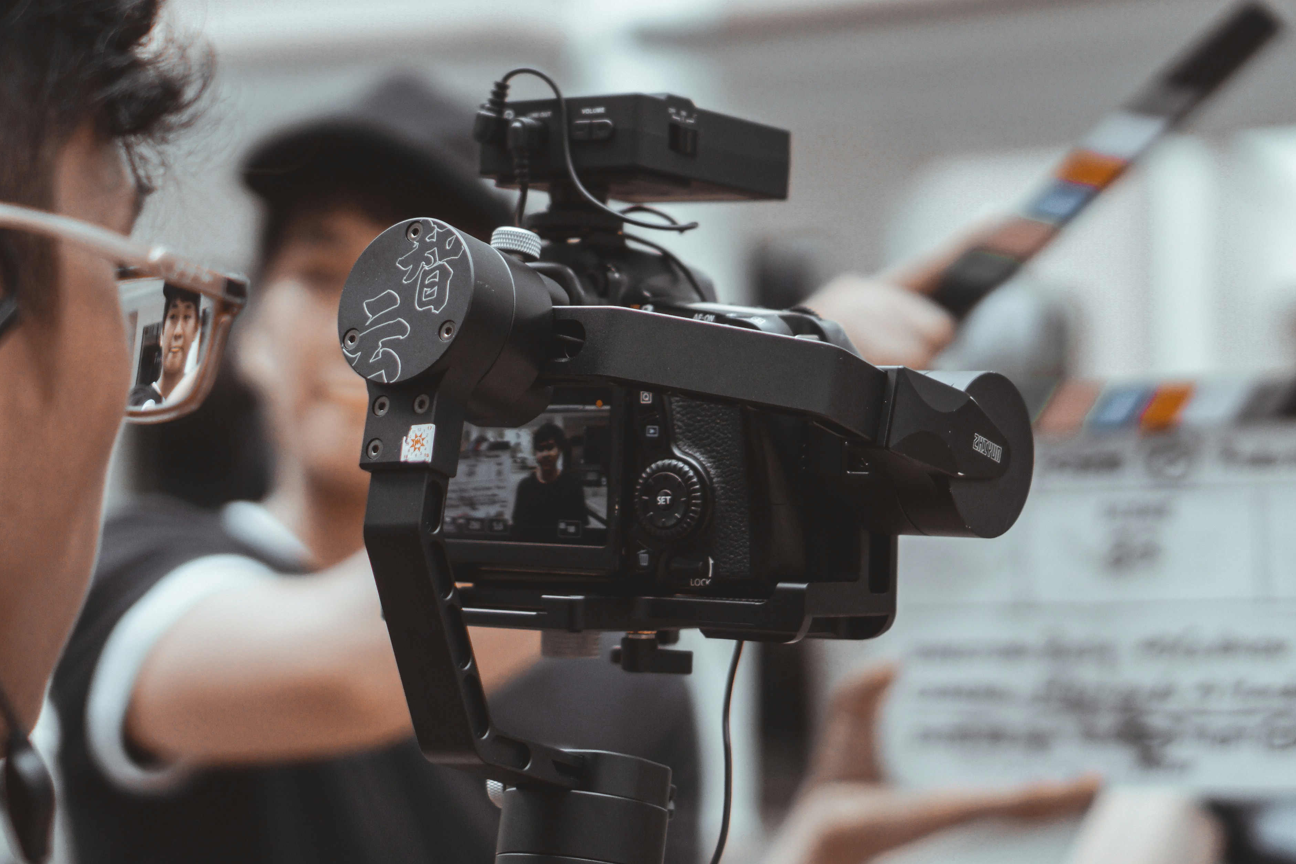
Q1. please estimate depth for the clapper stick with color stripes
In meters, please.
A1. 1.23 m

